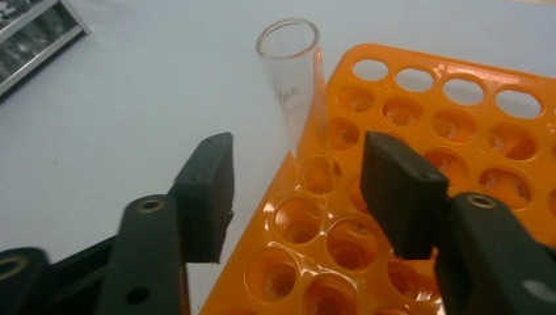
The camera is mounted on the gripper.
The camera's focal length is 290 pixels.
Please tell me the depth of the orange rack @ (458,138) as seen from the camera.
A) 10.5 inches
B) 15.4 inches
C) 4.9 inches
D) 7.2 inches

C

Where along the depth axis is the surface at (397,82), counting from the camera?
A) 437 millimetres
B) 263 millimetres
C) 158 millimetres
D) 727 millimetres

C

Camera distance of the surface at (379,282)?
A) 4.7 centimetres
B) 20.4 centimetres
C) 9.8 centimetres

C

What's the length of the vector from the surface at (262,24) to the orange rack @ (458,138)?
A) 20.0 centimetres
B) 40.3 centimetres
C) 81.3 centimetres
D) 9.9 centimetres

A

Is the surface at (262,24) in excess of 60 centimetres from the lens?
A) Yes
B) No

B

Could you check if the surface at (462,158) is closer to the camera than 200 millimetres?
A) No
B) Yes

B

